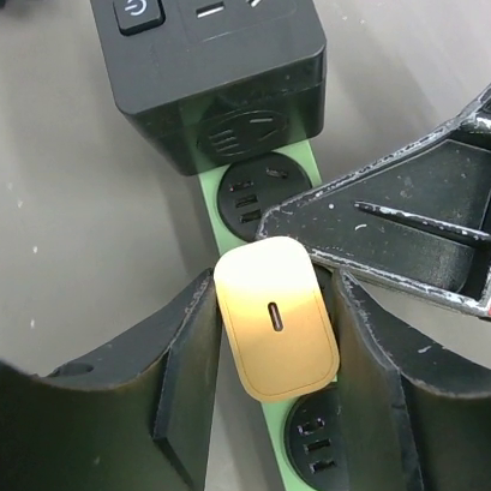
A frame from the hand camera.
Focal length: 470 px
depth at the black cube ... 133 millimetres
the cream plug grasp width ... 27 millimetres
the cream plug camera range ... 125 millimetres
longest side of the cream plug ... 42 millimetres
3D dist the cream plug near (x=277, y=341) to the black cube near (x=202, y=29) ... 90 millimetres
